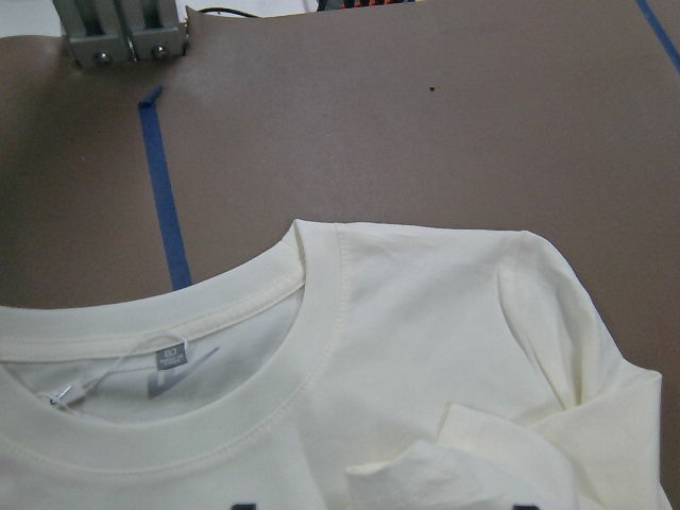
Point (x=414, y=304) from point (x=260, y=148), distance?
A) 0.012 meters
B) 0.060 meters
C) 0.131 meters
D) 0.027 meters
C
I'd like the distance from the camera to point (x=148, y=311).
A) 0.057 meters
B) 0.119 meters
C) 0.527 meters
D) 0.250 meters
D
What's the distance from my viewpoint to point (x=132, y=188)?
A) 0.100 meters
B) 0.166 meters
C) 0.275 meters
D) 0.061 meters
C
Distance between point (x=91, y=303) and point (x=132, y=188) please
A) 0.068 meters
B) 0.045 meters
A
